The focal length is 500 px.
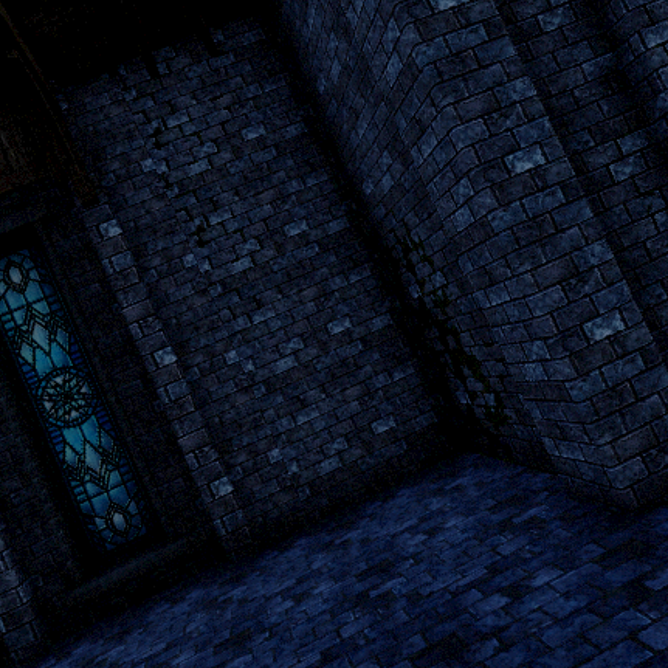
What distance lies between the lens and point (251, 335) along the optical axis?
6945 mm

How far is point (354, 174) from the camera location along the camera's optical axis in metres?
7.11

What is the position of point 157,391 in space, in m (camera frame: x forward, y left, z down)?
(6.53, 2.44, 0.79)

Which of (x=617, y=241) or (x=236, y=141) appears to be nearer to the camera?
(x=617, y=241)

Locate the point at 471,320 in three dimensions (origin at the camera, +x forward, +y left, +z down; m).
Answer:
(5.81, -1.50, -0.15)

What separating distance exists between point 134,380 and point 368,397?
132 inches

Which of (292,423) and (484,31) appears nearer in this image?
(484,31)

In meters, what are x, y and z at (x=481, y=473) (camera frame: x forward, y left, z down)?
(6.29, -1.75, 1.71)

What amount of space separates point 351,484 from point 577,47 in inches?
218

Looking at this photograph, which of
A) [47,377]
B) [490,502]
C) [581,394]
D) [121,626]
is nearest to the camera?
[581,394]

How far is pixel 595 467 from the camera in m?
4.35

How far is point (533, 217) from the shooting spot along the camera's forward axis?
426 cm

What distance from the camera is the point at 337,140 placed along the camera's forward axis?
7164 mm

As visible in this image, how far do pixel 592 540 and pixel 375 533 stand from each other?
7.67 ft

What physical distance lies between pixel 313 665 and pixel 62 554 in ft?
14.0

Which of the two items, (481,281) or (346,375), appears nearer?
(481,281)

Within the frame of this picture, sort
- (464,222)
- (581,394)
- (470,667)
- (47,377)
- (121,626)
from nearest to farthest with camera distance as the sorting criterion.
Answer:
(470,667)
(581,394)
(464,222)
(121,626)
(47,377)

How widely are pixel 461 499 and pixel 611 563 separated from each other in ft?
6.96

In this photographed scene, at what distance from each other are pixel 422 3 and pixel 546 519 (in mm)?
4525

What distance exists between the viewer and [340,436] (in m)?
7.06

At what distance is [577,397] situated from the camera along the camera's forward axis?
4198 mm

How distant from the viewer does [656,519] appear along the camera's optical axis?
13.2 ft

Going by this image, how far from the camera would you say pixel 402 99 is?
470 cm
